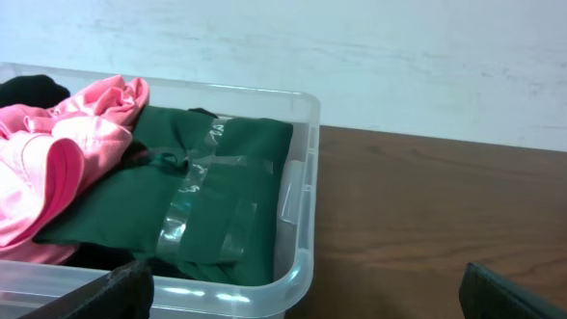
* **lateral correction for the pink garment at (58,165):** Left.
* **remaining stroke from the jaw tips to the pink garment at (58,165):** 74 mm.
